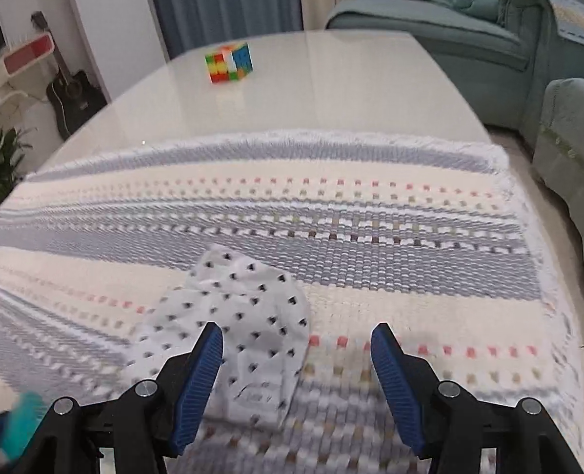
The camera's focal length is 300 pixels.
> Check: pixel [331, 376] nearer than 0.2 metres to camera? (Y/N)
Y
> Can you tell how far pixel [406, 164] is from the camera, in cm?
22.4 centimetres
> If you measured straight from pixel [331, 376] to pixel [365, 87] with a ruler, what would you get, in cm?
35.1 centimetres
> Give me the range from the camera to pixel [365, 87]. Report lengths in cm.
35.0 centimetres
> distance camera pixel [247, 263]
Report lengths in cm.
16.9 centimetres
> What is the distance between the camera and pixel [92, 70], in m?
1.400 metres
